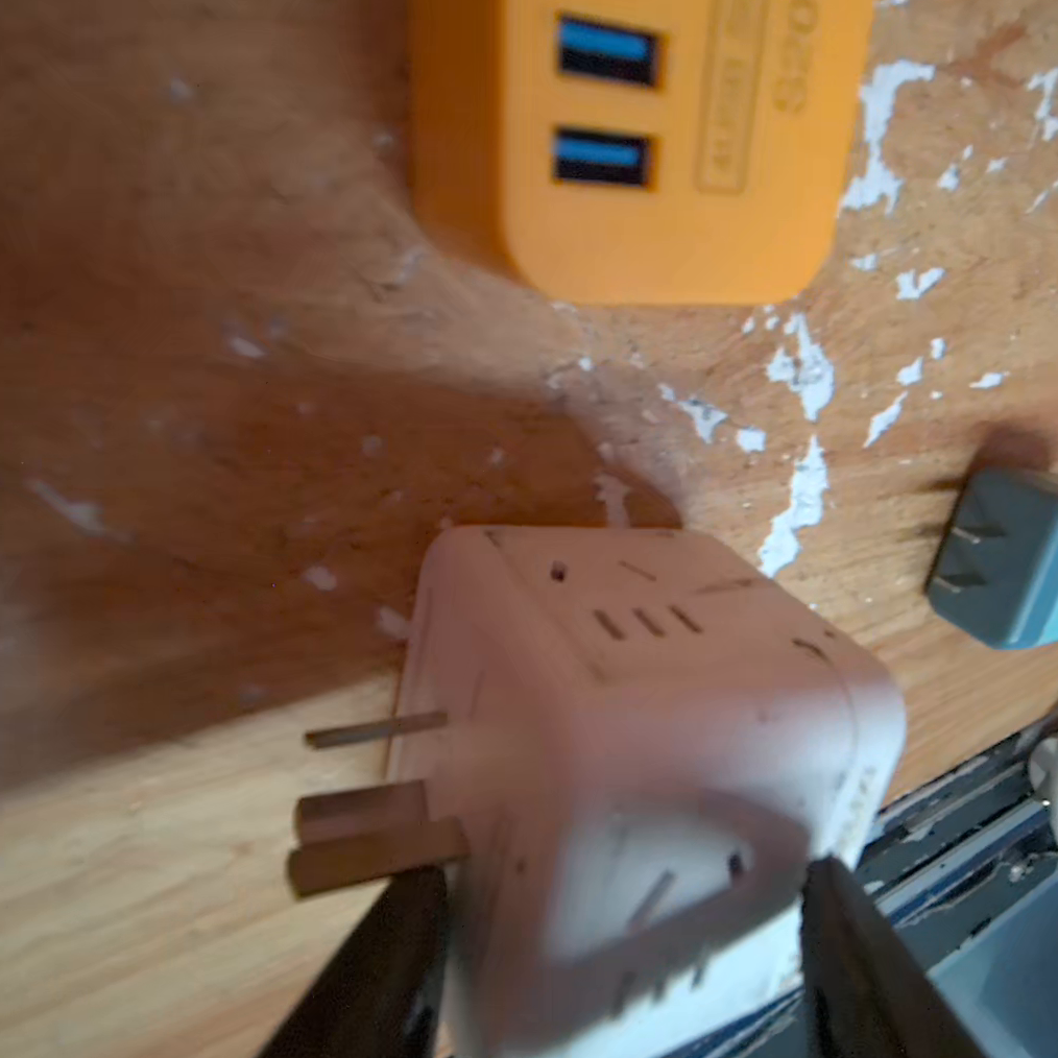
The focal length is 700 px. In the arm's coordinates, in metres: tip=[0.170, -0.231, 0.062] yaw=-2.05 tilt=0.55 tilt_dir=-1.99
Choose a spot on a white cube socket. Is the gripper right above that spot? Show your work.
White cube socket: pixel (645, 712)
Going straight down, the gripper lands at: (615, 888)
Offset right in the image ≈ 0.001 m
Offset up in the image ≈ 0.033 m
Image right, in the arm's axes = (cos(yaw), sin(yaw)) = (cos(-2.05), sin(-2.05)) = (-0.461, -0.887)
Image up, in the arm's axes = (-sin(yaw), cos(yaw)) = (0.887, -0.461)
Move = offset right × image right + offset up × image up = 0.001 × (-0.461, -0.887) + 0.033 × (0.887, -0.461) = (0.029, -0.016) m
New position = tip + move = (0.170, -0.231) + (0.029, -0.016) = (0.199, -0.247) m
Length of the move = √(0.029² + (-0.016)²) = 0.033 m
Lined up (within 0.02 m)? 0.033 ≥ 0.02, so no
